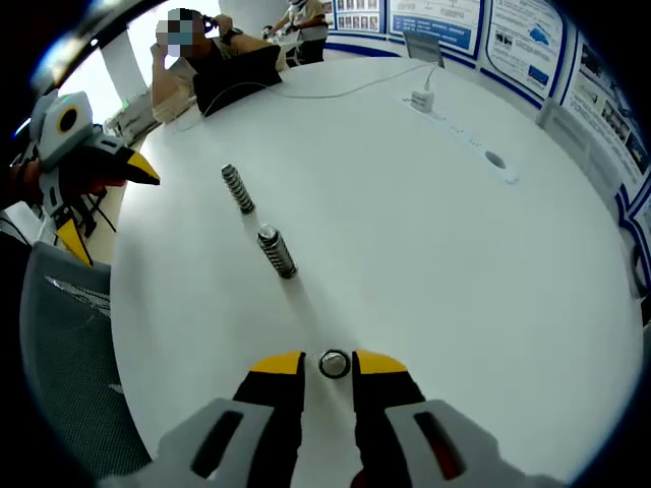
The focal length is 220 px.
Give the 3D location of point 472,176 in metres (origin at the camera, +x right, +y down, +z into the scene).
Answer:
(0.185, -0.098, 0.221)

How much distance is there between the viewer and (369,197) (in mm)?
207

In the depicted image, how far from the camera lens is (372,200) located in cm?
20.5

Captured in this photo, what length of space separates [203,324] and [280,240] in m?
0.108

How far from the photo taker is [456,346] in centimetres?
13.5

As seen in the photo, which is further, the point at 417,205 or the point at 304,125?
the point at 304,125

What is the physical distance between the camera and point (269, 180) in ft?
0.751

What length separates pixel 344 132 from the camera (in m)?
0.269

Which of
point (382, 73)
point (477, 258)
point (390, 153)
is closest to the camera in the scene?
point (477, 258)

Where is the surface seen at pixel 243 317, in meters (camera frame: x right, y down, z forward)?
(-0.069, 0.053, 0.156)

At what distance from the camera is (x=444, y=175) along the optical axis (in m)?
0.221

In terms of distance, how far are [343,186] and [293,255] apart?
0.301 feet

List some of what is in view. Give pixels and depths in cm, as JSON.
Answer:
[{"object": "grey coil spring", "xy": [277, 251], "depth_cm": 13.2}]

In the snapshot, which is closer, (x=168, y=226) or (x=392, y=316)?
(x=392, y=316)

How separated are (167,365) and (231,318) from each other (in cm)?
8.8

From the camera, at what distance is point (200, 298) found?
0.165 meters

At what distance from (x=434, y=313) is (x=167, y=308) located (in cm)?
24.2

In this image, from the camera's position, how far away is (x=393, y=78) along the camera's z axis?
0.414 metres
